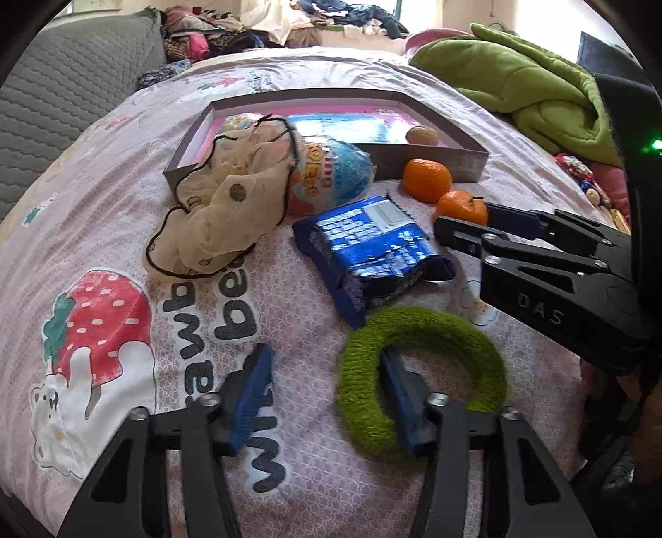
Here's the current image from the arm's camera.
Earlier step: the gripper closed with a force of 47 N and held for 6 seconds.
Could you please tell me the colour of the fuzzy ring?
The fuzzy ring is green.
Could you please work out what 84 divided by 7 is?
It is 12.
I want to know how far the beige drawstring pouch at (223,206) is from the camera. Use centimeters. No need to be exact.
About 10cm.
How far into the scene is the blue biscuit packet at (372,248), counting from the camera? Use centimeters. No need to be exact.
About 12cm.
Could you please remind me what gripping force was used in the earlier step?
The gripping force was 47 N.
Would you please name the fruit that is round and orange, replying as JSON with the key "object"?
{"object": "mandarin"}
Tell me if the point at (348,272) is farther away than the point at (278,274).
No.
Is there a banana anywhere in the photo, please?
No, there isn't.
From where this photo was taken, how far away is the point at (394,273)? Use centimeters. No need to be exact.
About 11cm.
